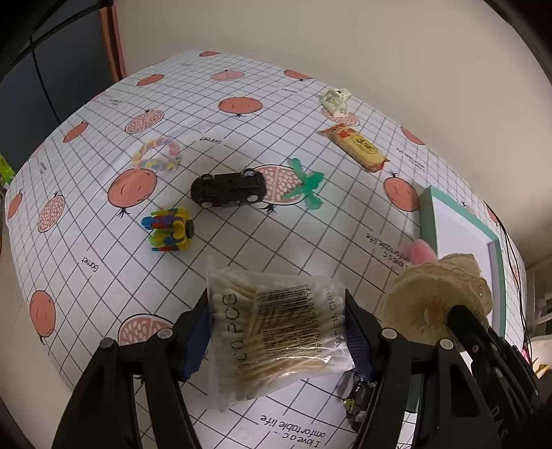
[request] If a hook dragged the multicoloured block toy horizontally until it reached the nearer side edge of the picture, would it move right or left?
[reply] left
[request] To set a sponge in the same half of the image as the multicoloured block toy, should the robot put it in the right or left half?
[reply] left
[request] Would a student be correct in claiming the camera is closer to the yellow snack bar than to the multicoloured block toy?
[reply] no
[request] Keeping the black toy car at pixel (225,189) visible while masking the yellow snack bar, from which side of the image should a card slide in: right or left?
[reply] right
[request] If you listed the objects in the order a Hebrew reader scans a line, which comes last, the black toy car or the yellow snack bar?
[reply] the black toy car
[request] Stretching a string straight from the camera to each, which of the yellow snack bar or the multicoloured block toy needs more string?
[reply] the yellow snack bar
